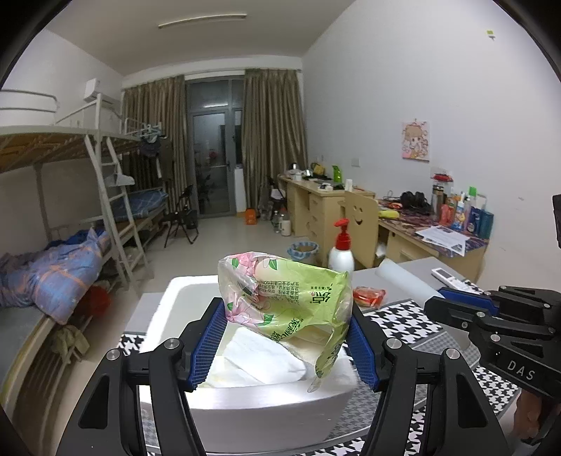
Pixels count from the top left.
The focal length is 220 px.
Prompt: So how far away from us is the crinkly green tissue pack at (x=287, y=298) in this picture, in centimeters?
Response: 9.4cm

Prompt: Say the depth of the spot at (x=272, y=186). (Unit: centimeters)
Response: 320.6cm

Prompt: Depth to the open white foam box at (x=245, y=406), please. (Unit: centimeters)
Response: 10.9cm

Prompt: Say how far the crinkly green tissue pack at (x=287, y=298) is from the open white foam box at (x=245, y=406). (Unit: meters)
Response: 0.086m

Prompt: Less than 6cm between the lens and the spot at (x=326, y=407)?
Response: no

